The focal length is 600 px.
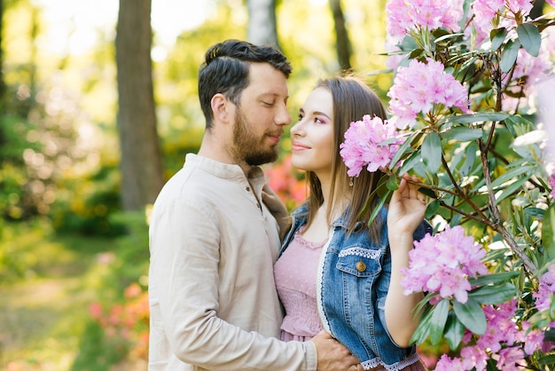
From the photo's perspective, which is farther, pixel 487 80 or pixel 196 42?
pixel 196 42

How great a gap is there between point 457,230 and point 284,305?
3.46 feet

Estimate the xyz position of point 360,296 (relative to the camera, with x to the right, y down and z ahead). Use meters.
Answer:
(0.29, 0.39, 2.12)

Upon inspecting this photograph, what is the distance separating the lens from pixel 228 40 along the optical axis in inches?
102

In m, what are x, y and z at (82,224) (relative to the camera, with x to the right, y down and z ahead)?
(-4.62, 0.91, 14.20)

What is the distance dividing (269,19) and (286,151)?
1.43m

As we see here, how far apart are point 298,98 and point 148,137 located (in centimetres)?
513

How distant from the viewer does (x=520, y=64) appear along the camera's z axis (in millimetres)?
2312

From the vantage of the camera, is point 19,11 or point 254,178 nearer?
point 254,178

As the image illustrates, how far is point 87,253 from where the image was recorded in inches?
494

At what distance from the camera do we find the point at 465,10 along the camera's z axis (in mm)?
2002

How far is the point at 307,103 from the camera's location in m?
2.46

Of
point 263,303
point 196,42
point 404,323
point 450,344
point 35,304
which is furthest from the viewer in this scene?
point 196,42

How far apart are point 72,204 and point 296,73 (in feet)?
21.4

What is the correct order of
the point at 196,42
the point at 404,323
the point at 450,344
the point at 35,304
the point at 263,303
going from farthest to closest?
the point at 196,42 → the point at 35,304 → the point at 263,303 → the point at 404,323 → the point at 450,344

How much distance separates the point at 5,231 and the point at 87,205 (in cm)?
728

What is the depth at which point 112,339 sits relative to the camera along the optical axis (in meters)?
5.93

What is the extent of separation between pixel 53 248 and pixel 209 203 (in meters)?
11.2

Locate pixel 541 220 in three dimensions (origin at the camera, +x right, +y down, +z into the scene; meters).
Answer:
(0.86, 0.11, 1.94)

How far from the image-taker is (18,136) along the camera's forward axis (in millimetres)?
9328

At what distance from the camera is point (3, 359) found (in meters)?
6.73

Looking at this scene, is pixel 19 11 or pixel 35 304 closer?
pixel 35 304

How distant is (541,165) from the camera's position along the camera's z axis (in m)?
1.48
